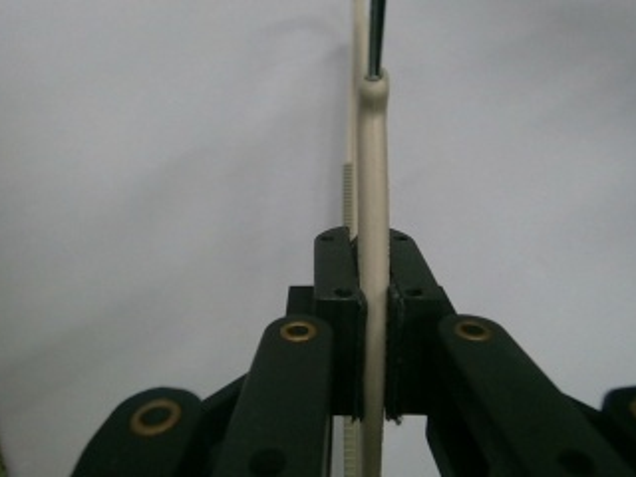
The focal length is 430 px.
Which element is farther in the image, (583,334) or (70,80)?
(70,80)

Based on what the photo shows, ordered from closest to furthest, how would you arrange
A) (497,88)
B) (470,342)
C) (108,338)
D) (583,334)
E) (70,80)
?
(470,342), (108,338), (583,334), (70,80), (497,88)

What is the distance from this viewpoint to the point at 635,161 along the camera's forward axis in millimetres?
267

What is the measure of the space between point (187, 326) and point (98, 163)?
0.107m

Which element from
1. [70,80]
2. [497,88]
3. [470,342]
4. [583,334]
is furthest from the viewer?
[497,88]

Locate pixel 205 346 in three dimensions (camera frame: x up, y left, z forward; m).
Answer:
(-0.047, 0.049, 0.186)

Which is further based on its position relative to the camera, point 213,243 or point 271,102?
point 271,102

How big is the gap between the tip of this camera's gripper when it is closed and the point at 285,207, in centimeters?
11.9

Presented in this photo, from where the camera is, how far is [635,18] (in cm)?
34.8

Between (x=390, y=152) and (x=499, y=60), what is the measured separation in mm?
127

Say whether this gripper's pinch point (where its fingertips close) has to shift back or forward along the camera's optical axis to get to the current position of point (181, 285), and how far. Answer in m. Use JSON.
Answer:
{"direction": "forward", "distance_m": 0.086}

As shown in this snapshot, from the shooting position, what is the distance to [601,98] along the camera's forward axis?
0.295m

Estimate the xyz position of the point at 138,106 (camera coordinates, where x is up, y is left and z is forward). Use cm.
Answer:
(7.8, 10.7, 25.4)

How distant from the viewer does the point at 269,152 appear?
245mm

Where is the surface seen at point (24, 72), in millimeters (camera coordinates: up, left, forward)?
(101, 179, 261)

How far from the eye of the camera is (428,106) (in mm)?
276

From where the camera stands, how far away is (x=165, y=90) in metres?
0.262

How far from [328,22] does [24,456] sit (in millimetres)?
306

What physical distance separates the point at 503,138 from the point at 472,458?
24.4cm

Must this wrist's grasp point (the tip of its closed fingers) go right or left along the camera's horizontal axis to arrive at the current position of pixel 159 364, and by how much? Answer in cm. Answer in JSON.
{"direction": "left", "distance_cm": 7.6}

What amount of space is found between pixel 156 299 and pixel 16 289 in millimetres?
62

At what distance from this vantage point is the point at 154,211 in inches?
8.61

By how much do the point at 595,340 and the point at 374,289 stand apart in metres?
0.178

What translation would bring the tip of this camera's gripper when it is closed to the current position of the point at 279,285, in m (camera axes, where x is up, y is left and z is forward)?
(-0.014, 0.027, 0.090)

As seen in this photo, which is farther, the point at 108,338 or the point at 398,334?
the point at 108,338

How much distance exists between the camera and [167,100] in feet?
0.847

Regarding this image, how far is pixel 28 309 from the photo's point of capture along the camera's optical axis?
188 mm
